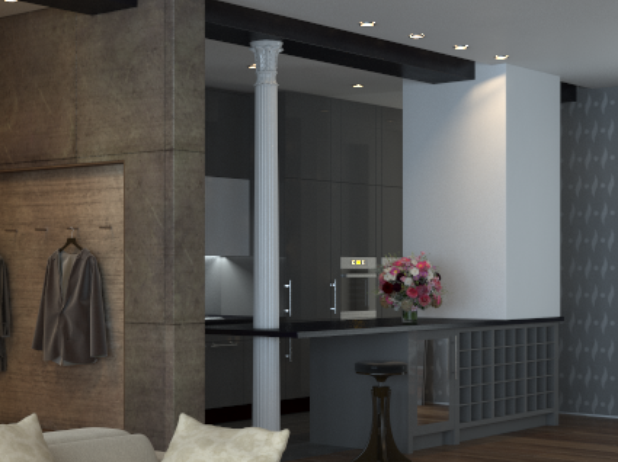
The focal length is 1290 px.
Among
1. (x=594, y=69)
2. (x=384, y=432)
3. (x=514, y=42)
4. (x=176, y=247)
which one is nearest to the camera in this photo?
(x=176, y=247)

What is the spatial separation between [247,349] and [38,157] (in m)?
3.78

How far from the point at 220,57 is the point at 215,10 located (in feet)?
6.29

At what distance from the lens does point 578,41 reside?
954cm

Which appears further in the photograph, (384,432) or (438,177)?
(438,177)

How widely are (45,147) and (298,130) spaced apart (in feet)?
14.0

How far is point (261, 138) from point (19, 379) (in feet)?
7.52

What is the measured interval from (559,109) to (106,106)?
4834mm

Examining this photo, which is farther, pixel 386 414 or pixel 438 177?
pixel 438 177

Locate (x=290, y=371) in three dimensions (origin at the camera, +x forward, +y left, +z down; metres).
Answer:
(11.86, 0.18, 1.29)

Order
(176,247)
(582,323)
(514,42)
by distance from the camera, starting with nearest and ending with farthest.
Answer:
(176,247)
(514,42)
(582,323)

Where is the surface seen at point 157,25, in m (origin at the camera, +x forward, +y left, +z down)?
(7.51, 0.88, -1.20)

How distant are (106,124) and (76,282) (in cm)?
100

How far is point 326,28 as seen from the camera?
908 centimetres

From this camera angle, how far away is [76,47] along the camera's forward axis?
313 inches

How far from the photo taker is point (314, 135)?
1223cm

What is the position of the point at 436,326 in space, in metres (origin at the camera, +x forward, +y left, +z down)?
(9.62, -0.94, 0.71)

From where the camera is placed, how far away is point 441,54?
1028 centimetres

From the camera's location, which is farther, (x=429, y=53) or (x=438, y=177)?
(x=438, y=177)

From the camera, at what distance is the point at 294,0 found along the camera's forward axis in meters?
8.00

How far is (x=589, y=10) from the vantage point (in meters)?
8.43

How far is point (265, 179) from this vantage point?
8.78 meters

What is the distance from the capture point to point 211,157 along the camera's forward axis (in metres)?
11.7
